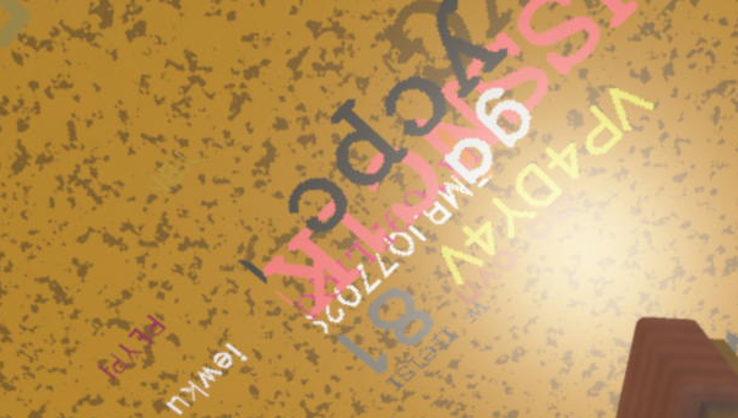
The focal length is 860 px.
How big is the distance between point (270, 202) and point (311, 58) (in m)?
0.034

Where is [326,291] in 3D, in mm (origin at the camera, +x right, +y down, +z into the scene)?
(-10, 19, 204)

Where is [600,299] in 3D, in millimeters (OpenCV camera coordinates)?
(55, 22, 208)

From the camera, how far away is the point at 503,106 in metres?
0.190

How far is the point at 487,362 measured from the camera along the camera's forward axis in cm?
21.3

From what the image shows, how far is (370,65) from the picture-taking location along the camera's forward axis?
18.5cm

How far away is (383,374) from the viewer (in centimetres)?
21.3

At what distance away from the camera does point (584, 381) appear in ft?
0.710

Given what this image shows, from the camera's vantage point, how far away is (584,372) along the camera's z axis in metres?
0.215

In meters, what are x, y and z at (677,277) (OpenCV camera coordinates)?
(0.073, 0.016, 0.207)

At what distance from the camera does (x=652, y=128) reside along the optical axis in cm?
19.4

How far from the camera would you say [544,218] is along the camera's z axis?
0.656ft

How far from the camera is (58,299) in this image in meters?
0.201
